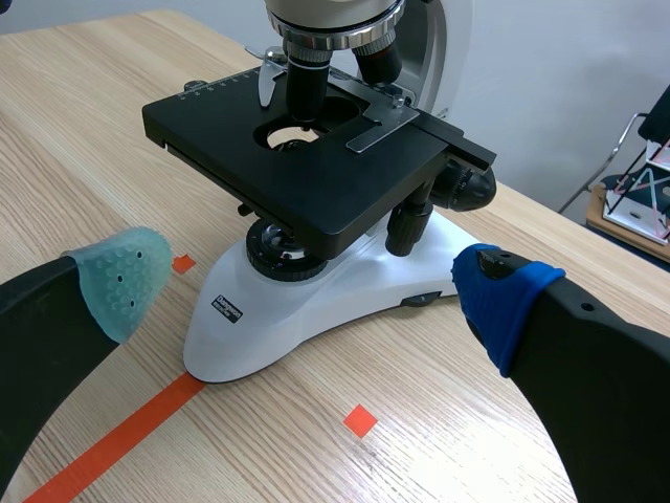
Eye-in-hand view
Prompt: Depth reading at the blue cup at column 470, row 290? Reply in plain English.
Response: This photo doesn't show any blue cup.

